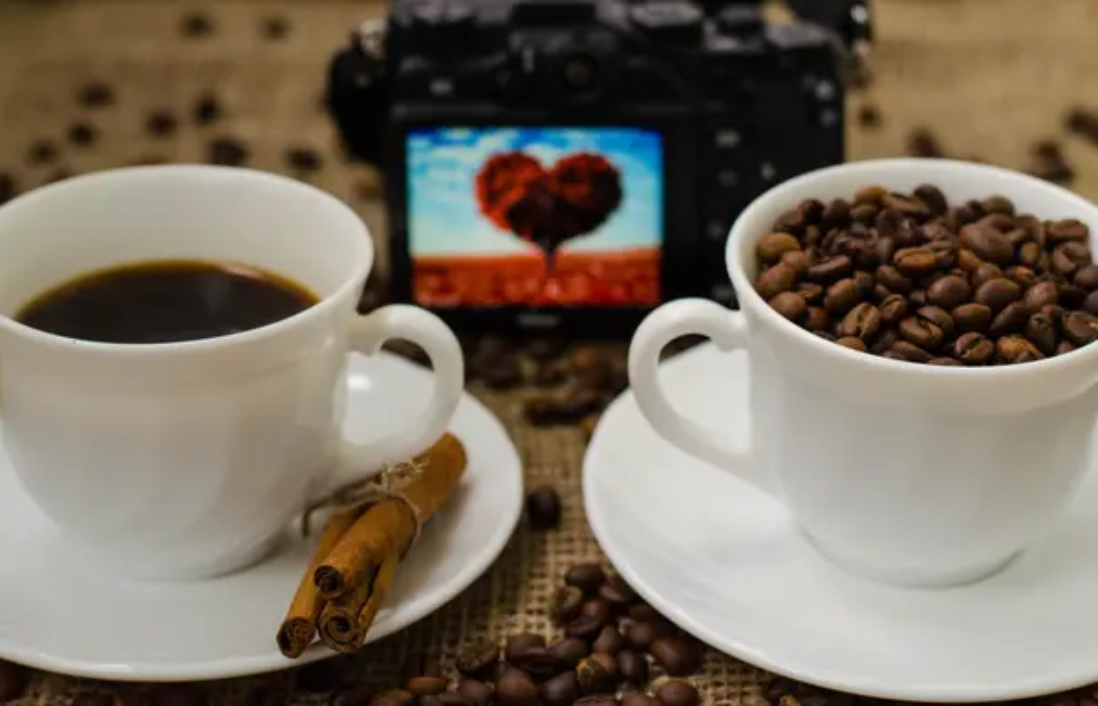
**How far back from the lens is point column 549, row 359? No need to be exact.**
609 millimeters

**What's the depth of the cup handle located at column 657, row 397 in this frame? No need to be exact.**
505 millimeters

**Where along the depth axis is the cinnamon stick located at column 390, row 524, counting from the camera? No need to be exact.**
500 millimeters

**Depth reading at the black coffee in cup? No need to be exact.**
517 millimeters

